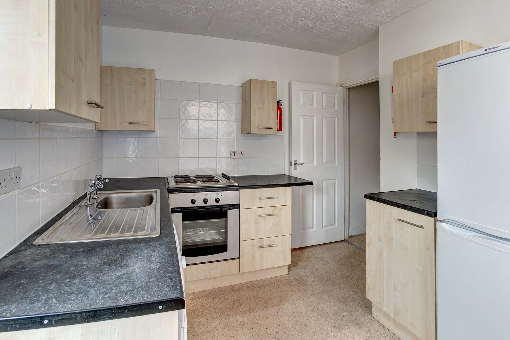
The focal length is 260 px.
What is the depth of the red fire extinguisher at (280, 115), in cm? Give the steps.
Edges: (279, 100), (280, 131)
True size ~ 36.2 cm
Apparent size = sqrt((280 - 279)**2 + (131 - 100)**2) = 31 px
Depth = focal length * true size / apparent size = 260 * 36.2 / 31 = 303.6 cm
